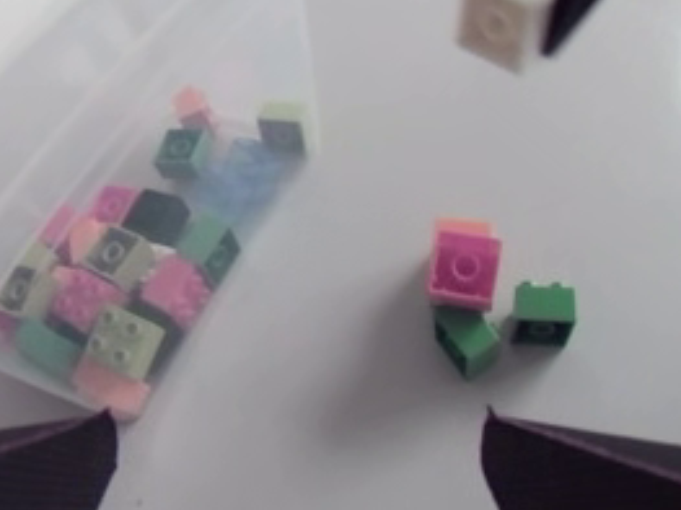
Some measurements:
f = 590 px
If a short strip of tape had to go all the way around its width, which is it more likely to reach around, the container at pixel (x=29, y=226) or the magenta brick at pixel (x=462, y=255)?
=> the magenta brick
If you could just squeeze the magenta brick at pixel (x=462, y=255) through an opening, would the container at pixel (x=29, y=226) make it through that same opening?
=> no
If this image loads line by line from the bottom up, which of the green duplo brick at pixel (x=467, y=337) or the magenta brick at pixel (x=462, y=255) appears on screen first?
=> the green duplo brick
Once the picture is rotated 180 degrees, which would have the larger top-origin y pixel value, the green duplo brick at pixel (x=467, y=337) or the magenta brick at pixel (x=462, y=255)?
=> the magenta brick
